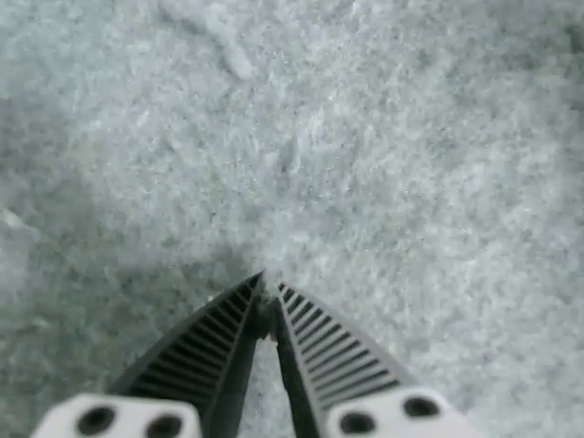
Using depth, how far is the point at [354, 192] from the point at [358, 42]?

Approx. 5.4 centimeters

From where this photo was taken, how far away is the point at [432, 293]?

Approx. 13.5 centimeters

dist the point at [26, 192] to the point at [432, 293]?

Approx. 14.5 centimeters

Please determine how far apart the point at [114, 249] and the point at [476, 151] are.

Approx. 12.8 centimeters

What distance separates the point at [354, 192] from the camera?

Approx. 14.1 centimeters

is the camera less than 28 centimeters away from the point at [114, 249]
Return a boolean.

True

The point at [476, 151]: less than 7 centimeters from camera? Return a boolean.

False

